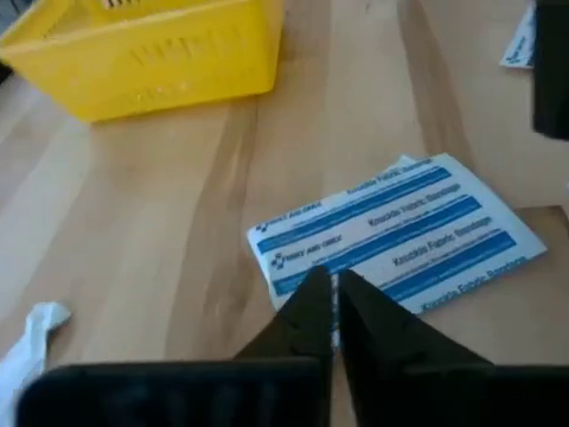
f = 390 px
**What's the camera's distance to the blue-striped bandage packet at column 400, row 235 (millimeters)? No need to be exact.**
About 144 mm

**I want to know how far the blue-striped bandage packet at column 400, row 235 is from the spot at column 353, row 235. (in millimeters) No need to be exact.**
About 18 mm

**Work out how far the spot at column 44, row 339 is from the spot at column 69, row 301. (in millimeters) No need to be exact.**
About 17 mm

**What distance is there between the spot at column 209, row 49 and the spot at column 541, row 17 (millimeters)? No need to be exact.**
About 143 mm

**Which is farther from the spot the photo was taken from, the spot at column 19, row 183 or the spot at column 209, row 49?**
The spot at column 19, row 183

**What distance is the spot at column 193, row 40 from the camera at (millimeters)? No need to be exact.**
About 188 mm

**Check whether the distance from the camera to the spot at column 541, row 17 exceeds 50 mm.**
Yes

